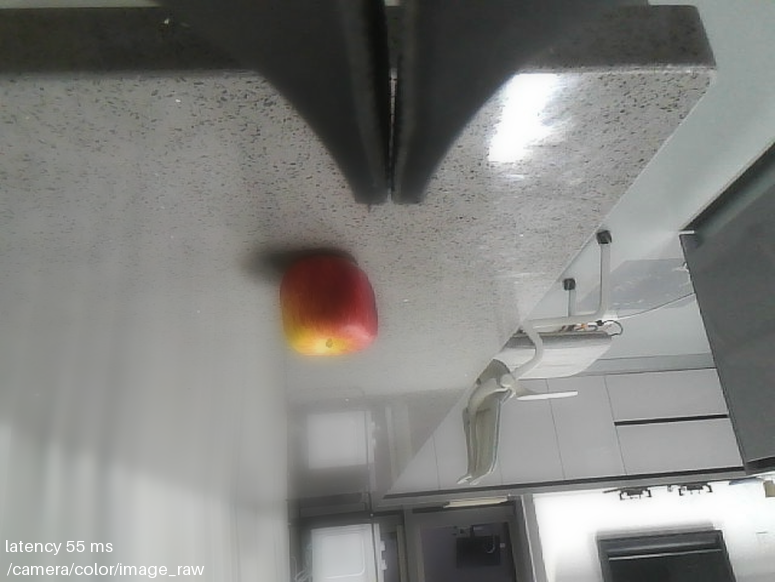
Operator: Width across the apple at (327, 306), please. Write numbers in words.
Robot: Seven centimetres
